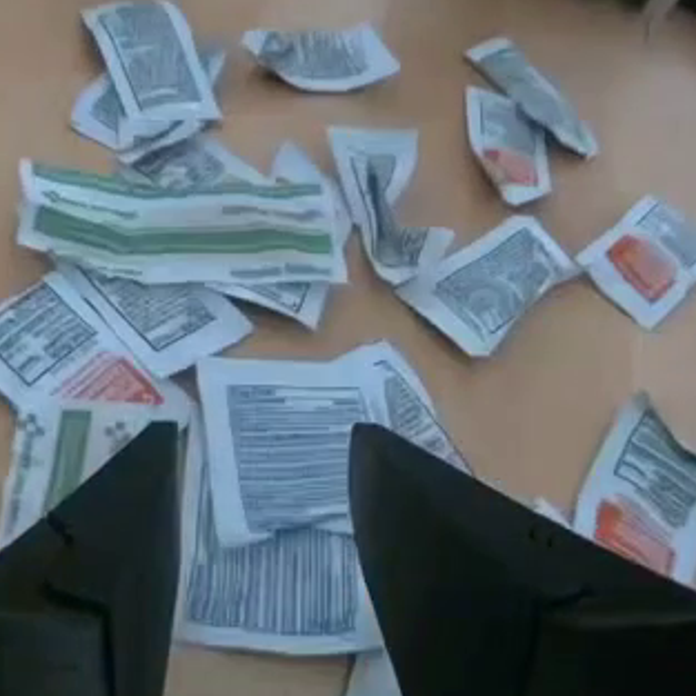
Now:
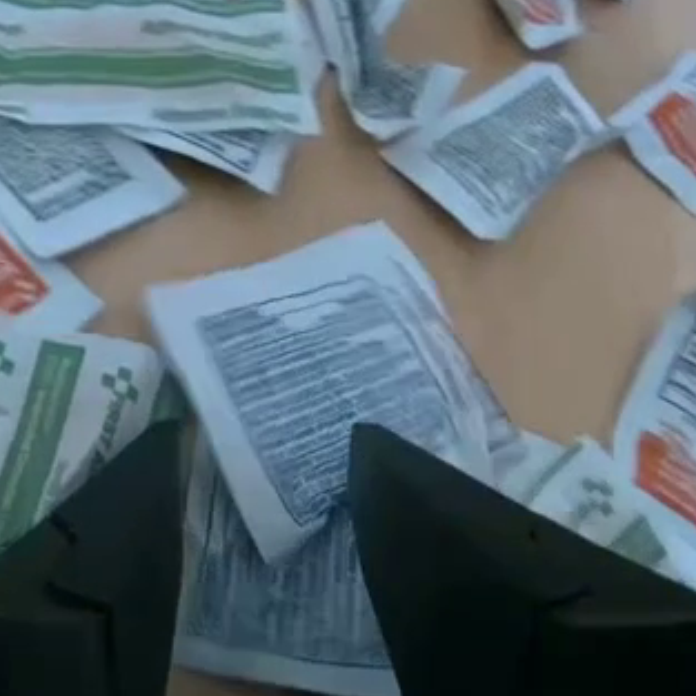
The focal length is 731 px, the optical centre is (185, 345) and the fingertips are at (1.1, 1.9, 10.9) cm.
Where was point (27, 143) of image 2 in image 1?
[145, 297]
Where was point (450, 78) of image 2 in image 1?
[445, 235]
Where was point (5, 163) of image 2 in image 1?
[130, 311]
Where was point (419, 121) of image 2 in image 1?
[423, 268]
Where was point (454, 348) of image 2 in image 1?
[439, 434]
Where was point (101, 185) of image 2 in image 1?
[196, 324]
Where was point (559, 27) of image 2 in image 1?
[534, 186]
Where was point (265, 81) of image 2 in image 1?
[308, 245]
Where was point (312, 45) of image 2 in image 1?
[342, 213]
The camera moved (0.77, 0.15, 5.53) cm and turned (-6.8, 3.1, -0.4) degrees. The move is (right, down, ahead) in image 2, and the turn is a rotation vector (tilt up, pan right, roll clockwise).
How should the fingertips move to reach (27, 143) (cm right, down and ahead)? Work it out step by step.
Match in image 1: (145, 297)
Lens distortion: small
With the camera's turn undone = (145, 297) rotated by (6.8, -3.1, 0.4) degrees = (105, 208)
Parallax in x = 105 - 27 = 78 px
Pixels from centre = 105 - 185 = -80 px
Depth = (focal length * move right - pixels from centre * move ahead) / parallax = (731 * 0.77 - (-80) * 5.53) / 78 = (562.87 - (-442.4)) / 78 = 1005.27 / 78 = 12.9 cm
Right of the camera = (x - centre x) * depth / focal length = (27 - 185) * 12.9 / 731 = -2.8 cm
Down from the camera = (y - centre y) * depth / focal length = (143 - 345) * 12.9 / 731 = -3.6 cm
Offset = (right, down, depth) - fingertips = (-2.8, -3.6, 12.9) - (1.1, 1.9, 10.9) = (-3.9, -5.5, 2.0) cm
Is that point where the fingertips would close? no
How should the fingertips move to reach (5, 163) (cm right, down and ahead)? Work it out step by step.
Match in image 1: (130, 311)
Lens distortion: small
With the camera's turn undone = (130, 311) rotated by (6.8, -3.1, 0.4) degrees = (90, 222)
Parallax in x = 90 - 5 = 85 px
Pixels from centre = 90 - 185 = -95 px
Depth = (focal length * move right - pixels from centre * move ahead) / parallax = (731 * 0.77 - (-95) * 5.53) / 85 = (562.87 - (-525.35)) / 85 = 1088.22 / 85 = 12.8 cm
Right of the camera = (x - centre x) * depth / focal length = (5 - 185) * 12.8 / 731 = -3.2 cm
Down from the camera = (y - centre y) * depth / focal length = (163 - 345) * 12.8 / 731 = -3.2 cm
Offset = (right, down, depth) - fingertips = (-3.2, -3.2, 12.8) - (1.1, 1.9, 10.9) = (-4.3, -5.1, 1.9) cm
Is that point where the fingertips would close? no
